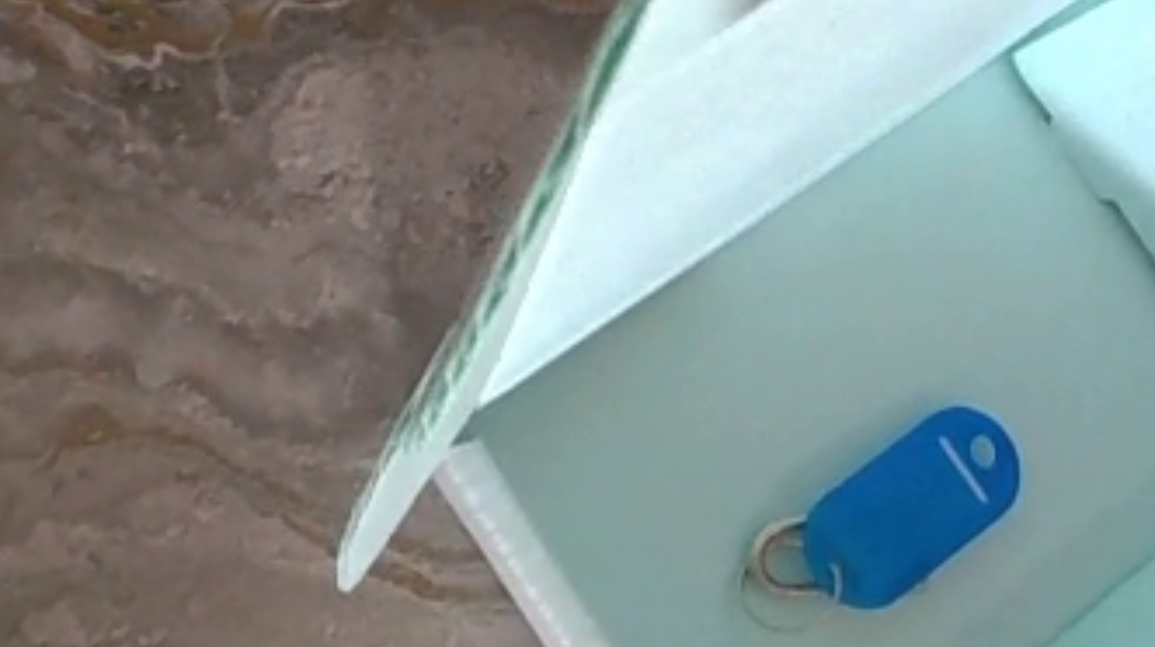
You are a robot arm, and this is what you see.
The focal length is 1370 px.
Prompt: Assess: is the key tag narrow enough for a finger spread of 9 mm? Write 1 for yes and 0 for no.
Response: 0

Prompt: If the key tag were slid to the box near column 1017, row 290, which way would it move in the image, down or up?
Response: up

